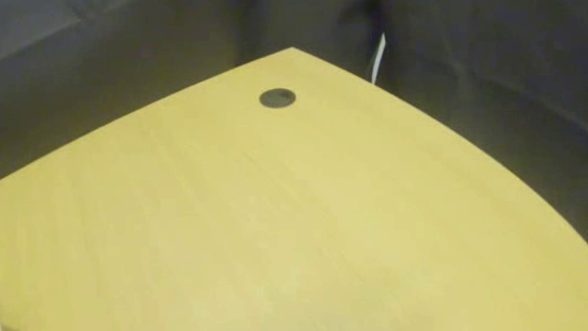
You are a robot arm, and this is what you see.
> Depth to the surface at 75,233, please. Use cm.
33.8 cm.
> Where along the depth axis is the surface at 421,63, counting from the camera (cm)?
67.3 cm.
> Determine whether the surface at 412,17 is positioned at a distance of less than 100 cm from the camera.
Yep.
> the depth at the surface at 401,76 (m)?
0.730 m.
